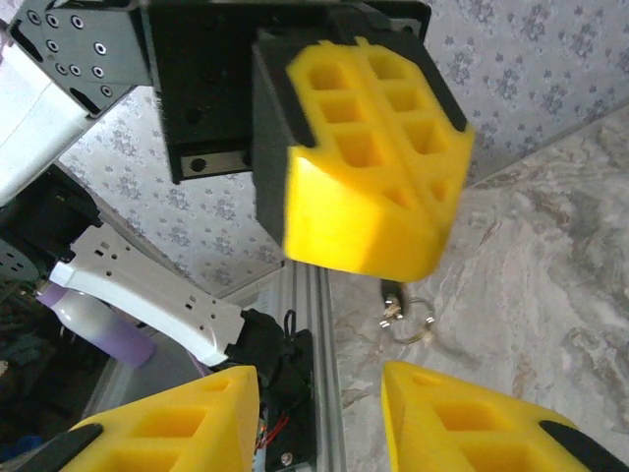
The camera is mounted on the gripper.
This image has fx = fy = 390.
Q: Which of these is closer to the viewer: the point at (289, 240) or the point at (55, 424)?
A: the point at (289, 240)
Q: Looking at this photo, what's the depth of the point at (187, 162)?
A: 14.2 cm
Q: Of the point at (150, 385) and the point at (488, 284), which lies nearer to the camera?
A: the point at (488, 284)
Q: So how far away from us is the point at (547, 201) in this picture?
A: 52.3 cm
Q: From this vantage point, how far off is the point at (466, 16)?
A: 54.9 cm
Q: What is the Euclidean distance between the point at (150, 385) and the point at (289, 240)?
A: 74.8 cm
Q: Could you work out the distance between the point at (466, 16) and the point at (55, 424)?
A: 295.3 cm
